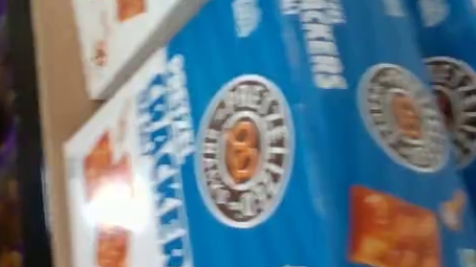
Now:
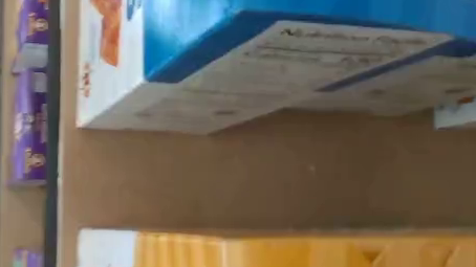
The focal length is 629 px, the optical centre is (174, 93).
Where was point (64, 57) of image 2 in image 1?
out of view
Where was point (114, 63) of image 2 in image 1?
out of view
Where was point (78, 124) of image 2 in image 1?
out of view
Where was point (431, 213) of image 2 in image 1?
out of view
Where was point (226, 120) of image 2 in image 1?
out of view
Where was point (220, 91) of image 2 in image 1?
out of view
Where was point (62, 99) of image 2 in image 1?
out of view
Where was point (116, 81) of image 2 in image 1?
out of view
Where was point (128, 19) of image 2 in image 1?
out of view
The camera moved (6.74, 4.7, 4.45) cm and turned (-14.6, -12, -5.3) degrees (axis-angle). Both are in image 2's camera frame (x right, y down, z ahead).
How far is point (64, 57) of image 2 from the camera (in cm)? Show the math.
Same point in image 1: out of view, so can't triangulate
Depth by eye ~ 33.7 cm
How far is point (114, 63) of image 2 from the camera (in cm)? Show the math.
Same point in image 1: out of view, so can't triangulate
Depth by eye ~ 24.8 cm
